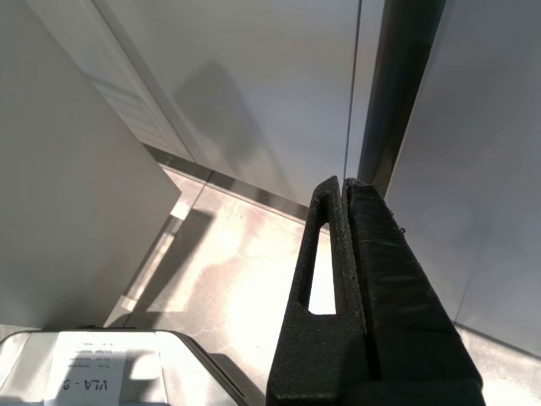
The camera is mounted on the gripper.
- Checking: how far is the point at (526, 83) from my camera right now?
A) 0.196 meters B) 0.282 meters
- A
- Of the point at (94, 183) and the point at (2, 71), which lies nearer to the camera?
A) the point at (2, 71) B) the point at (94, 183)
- A
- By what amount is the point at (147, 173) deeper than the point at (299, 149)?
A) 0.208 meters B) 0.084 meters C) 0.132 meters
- C
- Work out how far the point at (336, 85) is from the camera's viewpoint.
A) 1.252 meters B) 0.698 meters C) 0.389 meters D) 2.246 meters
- C
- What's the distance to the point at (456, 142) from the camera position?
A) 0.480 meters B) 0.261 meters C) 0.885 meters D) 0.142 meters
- B
